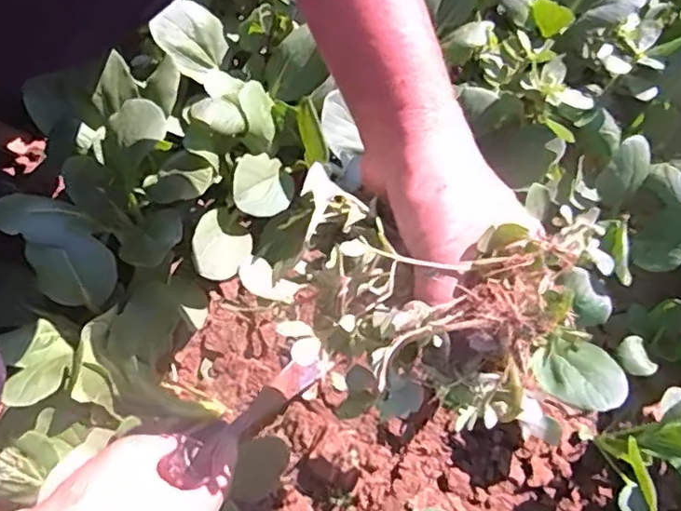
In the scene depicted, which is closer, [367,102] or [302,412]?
[367,102]

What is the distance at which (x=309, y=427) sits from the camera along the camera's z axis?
0.48 metres

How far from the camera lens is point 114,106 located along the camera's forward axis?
451mm

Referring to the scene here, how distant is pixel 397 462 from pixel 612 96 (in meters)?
0.33

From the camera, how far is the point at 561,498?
0.47 meters

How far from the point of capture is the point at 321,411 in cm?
49.0

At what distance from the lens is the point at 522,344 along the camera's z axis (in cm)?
26.2

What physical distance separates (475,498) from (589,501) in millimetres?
86

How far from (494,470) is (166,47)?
40.7 cm

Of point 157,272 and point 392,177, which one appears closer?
point 392,177

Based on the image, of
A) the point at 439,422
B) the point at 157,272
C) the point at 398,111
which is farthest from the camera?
the point at 439,422

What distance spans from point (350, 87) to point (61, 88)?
267 mm

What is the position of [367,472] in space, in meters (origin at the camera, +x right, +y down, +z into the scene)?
(0.020, 0.167, 0.473)

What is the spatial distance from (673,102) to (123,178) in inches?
16.83

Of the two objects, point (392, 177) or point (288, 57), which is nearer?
point (392, 177)

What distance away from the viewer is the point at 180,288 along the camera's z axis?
1.438 ft

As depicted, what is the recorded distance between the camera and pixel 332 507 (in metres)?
0.46

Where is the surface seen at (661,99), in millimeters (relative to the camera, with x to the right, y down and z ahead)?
(246, -120, 468)

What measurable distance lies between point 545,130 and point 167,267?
294 mm

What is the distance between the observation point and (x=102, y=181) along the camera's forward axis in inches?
18.32

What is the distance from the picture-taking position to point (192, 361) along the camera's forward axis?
515 millimetres

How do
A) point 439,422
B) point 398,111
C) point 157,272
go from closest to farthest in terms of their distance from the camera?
point 398,111
point 157,272
point 439,422

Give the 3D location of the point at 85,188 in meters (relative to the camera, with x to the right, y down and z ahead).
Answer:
(-0.201, -0.053, 0.467)
